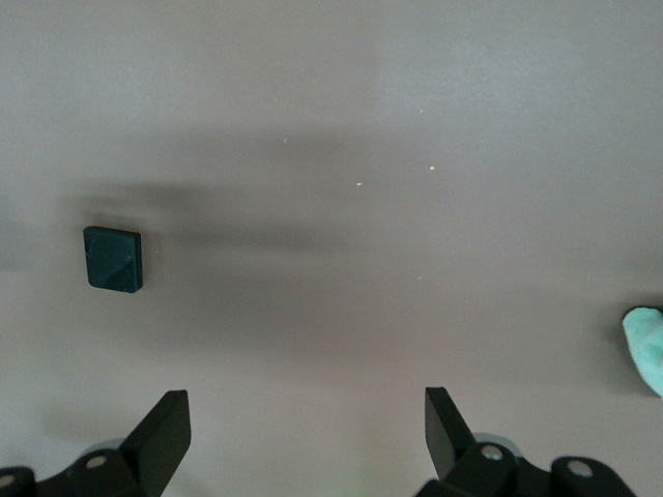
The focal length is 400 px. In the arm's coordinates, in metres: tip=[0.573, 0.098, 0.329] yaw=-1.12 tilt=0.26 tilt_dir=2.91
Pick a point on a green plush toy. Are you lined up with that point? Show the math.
Green plush toy: at (646, 346)
Going straight down, the gripper lands at: (368, 213)
Error right in the image ≈ 0.306 m
Error up in the image ≈ -0.126 m
Image right, in the arm's axes = (cos(yaw), sin(yaw)) = (cos(-1.12), sin(-1.12)) = (0.436, -0.900)
Image up, in the arm's axes = (-sin(yaw), cos(yaw)) = (0.900, 0.436)
Move = error right · image right + error up · image up = 0.306 · (0.436, -0.900) + (-0.126) · (0.900, 0.436) = (0.020, -0.330) m
Target = tip + move = (0.573, 0.098) + (0.020, -0.330) = (0.593, -0.232) m
Length of the move = √(0.020² + (-0.330)²) = 0.331 m
Lined up (within 0.02 m)? 0.331 ≥ 0.02, so no
